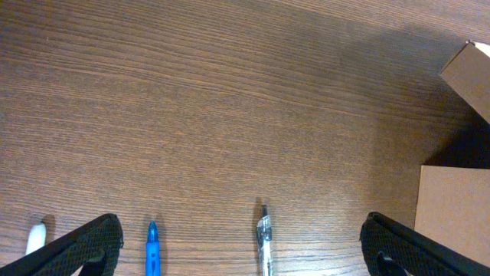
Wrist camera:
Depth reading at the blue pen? 214 mm
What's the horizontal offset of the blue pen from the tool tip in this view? Left 80 mm
